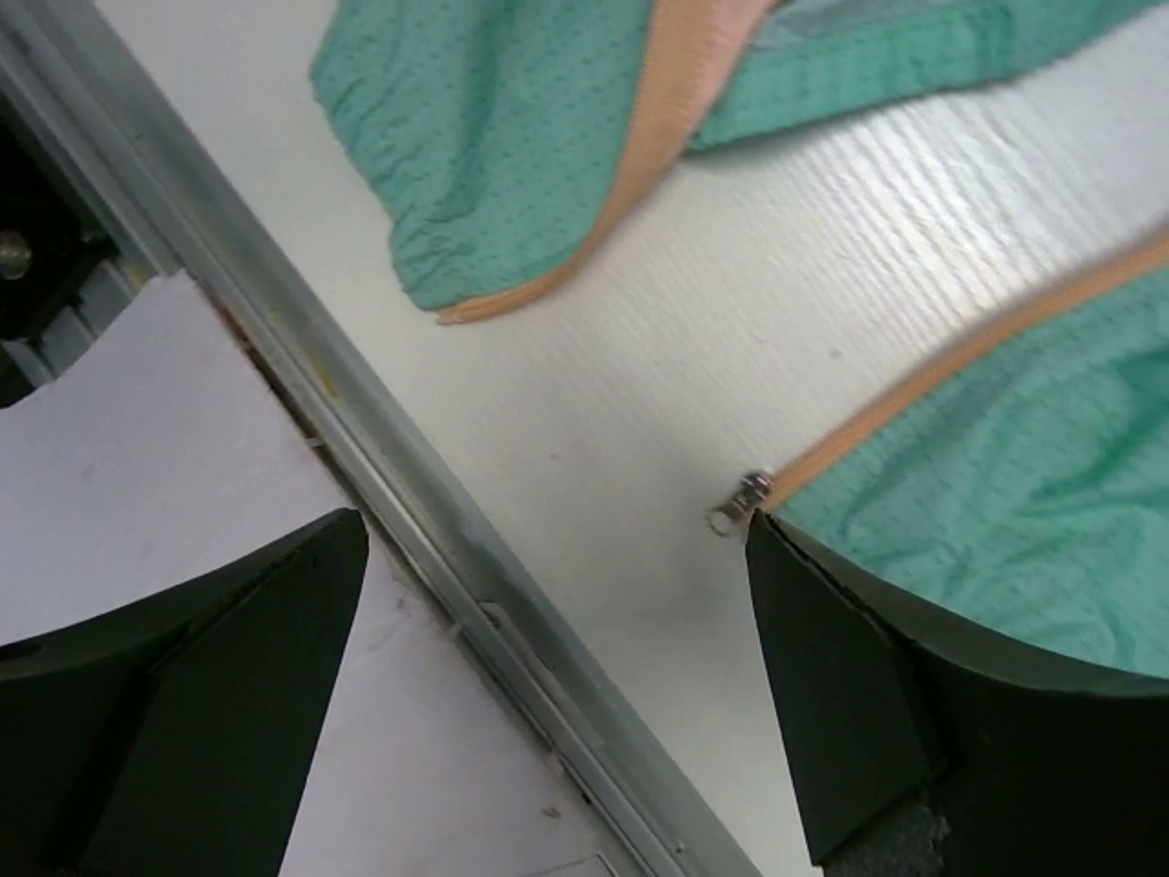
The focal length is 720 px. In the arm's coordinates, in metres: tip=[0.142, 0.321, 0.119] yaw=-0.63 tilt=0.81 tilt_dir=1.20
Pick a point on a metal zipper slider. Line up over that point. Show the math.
Metal zipper slider: at (733, 512)
Where the gripper would land: (645, 463)
Error right in the picture ~ 0.031 m
Error up in the picture ~ -0.016 m
Picture right, in the arm's axes = (cos(yaw), sin(yaw)) = (cos(-0.63), sin(-0.63)) = (0.808, -0.589)
Picture up, in the arm's axes = (-sin(yaw), cos(yaw)) = (0.589, 0.808)
Move = error right * picture right + error up * picture up = 0.031 * (0.808, -0.589) + (-0.016) * (0.589, 0.808) = (0.016, -0.031) m
Goal = tip + move = (0.142, 0.321) + (0.016, -0.031) = (0.158, 0.290) m
Length of the move = sqrt(0.016**2 + (-0.031)**2) = 0.035 m
Lined up to begin with (within 0.02 m)? 0.035 >= 0.02, so no
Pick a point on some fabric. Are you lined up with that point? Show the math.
Fabric: at (1009, 501)
Where the gripper would land: (645, 463)
Error right in the picture ~ 0.111 m
Error up in the picture ~ -0.004 m
Picture right, in the arm's axes = (cos(yaw), sin(yaw)) = (cos(-0.63), sin(-0.63)) = (0.808, -0.589)
Picture up, in the arm's axes = (-sin(yaw), cos(yaw)) = (0.589, 0.808)
Move = error right * picture right + error up * picture up = 0.111 * (0.808, -0.589) + (-0.004) * (0.589, 0.808) = (0.087, -0.069) m
Goal = tip + move = (0.142, 0.321) + (0.087, -0.069) = (0.229, 0.252) m
Length of the move = sqrt(0.087**2 + (-0.069)**2) = 0.111 m
Lined up (within 0.02 m)? 0.111 >= 0.02, so no
